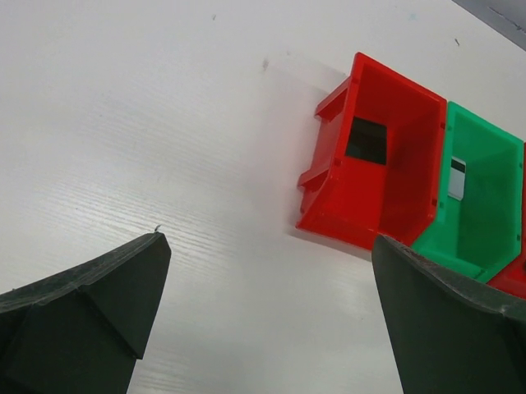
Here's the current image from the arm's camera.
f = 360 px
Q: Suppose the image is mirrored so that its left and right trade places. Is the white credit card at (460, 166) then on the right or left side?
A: left
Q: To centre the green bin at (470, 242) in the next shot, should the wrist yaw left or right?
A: right
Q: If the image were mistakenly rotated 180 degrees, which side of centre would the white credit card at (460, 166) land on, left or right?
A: left
